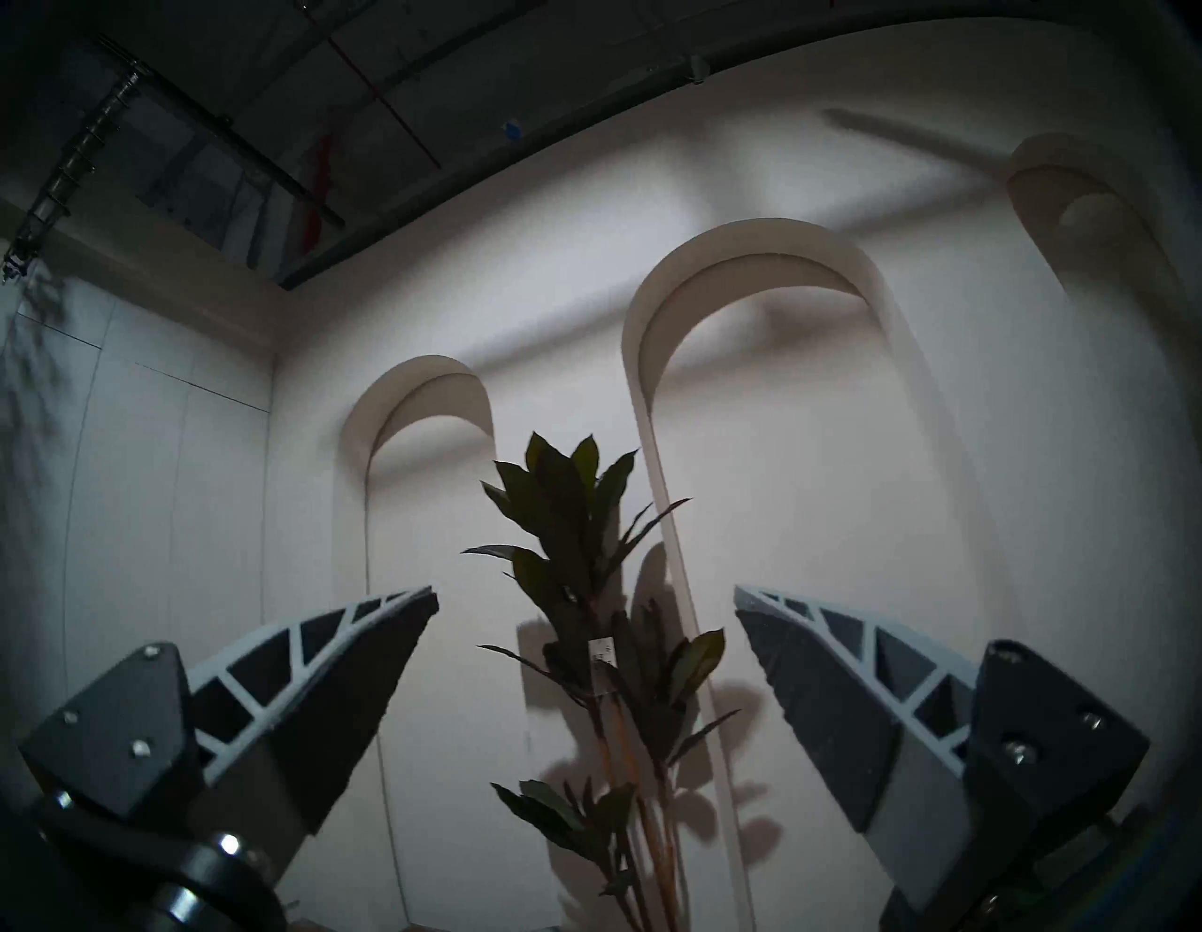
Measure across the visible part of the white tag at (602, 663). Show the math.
Actual size ≈ 12.6 cm
Edge pixels: (600, 638), (606, 693)
Apparent size = √((606 − 600)² + (693 − 638)²) = 55 px
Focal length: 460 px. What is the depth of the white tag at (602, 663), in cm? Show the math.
Distance from the camera = focal length × actual size ÷ apparent size = 460 × 12.6 ÷ 55 = 105.4 cm
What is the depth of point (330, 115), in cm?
295.4
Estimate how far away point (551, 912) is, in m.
1.227
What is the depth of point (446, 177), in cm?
198.8
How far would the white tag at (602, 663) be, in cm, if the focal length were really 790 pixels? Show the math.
Distance from the camera = focal length × actual size ÷ apparent size = 790 × 12.6 ÷ 55 = 181.0 cm
